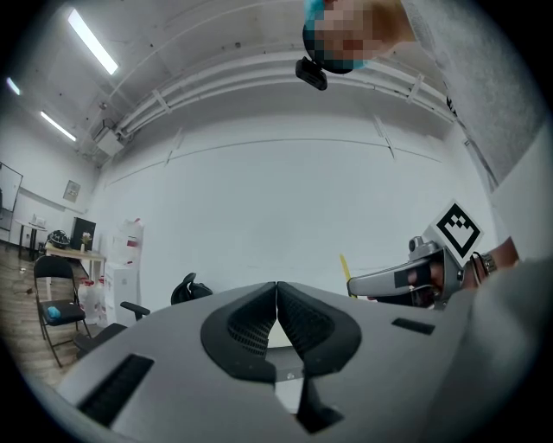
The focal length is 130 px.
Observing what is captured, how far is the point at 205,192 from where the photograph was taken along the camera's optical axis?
3.451 feet

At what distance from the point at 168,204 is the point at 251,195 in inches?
35.61

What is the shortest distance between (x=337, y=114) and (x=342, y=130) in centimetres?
29.5

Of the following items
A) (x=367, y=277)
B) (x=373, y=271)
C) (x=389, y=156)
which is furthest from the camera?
(x=389, y=156)

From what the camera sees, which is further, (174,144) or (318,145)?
(174,144)

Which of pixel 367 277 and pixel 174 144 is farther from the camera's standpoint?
pixel 174 144

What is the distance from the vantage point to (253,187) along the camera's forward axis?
998mm

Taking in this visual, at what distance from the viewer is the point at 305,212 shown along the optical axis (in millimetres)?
893

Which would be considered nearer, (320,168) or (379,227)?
(379,227)

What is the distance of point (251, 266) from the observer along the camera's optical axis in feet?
2.765

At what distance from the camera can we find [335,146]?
1.009 meters

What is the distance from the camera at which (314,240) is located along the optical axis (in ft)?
2.744

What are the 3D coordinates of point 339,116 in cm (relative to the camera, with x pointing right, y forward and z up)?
(70.8, 114.8, 116.1)

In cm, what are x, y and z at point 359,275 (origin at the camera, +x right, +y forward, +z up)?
(54.2, 72.9, -36.5)

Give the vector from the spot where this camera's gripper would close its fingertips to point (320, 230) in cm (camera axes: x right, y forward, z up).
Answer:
(29.5, 73.6, -1.9)

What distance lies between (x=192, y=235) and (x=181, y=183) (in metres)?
0.594

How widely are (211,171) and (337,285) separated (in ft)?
4.510

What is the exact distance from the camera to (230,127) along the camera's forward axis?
127.4cm

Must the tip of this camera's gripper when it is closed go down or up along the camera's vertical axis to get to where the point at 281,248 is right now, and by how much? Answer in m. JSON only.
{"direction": "down", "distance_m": 0.139}

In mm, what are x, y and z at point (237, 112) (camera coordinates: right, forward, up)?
(-493, 1348, 1362)

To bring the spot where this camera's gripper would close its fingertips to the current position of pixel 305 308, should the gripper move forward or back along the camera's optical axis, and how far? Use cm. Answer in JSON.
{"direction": "back", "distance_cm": 3.7}

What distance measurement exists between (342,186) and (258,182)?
64.8 centimetres

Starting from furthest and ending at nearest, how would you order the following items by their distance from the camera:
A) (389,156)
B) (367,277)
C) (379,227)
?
1. (389,156)
2. (379,227)
3. (367,277)

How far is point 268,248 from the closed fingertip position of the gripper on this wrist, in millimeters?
765

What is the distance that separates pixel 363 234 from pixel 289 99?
1.791m

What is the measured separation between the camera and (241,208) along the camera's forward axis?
0.964 metres

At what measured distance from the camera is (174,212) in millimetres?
1051
